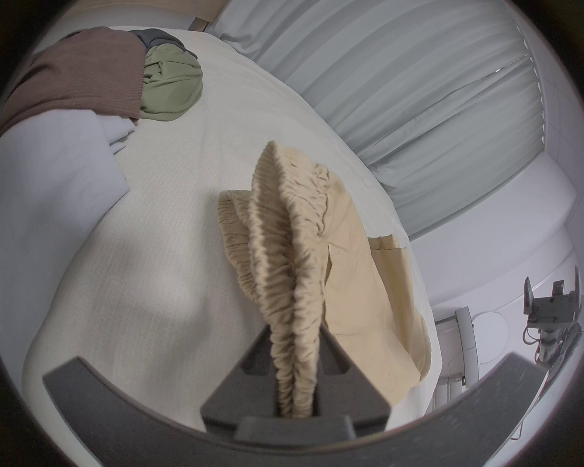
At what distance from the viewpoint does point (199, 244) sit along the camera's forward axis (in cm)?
9.3

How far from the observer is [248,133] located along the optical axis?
0.19 meters

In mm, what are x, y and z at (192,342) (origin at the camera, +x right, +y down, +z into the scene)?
(-52, 57, 64)

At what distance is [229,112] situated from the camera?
0.18m

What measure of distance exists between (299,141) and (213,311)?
31.9cm

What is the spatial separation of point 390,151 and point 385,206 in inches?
23.69

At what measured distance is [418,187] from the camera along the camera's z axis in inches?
47.66

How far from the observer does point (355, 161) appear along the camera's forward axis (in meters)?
0.79

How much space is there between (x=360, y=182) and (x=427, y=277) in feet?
5.72

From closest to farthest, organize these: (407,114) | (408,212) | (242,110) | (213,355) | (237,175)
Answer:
(213,355) < (237,175) < (242,110) < (407,114) < (408,212)

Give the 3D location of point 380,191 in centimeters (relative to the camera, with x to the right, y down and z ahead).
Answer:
(59.7, -28.6, 95.4)

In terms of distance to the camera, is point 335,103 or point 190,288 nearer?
point 190,288

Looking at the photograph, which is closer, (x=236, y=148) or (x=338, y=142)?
(x=236, y=148)

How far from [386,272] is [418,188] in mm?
1525

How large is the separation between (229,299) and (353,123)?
126.9cm

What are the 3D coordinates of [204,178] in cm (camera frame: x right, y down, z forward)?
(-7.2, -4.6, 11.6)

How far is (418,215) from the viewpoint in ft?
4.80

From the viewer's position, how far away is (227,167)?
0.451 feet

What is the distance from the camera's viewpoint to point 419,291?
51.5cm

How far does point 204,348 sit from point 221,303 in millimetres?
28

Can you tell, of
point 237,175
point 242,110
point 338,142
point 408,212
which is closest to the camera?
point 237,175

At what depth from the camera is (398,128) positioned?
86.9 cm

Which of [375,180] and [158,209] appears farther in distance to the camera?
[375,180]
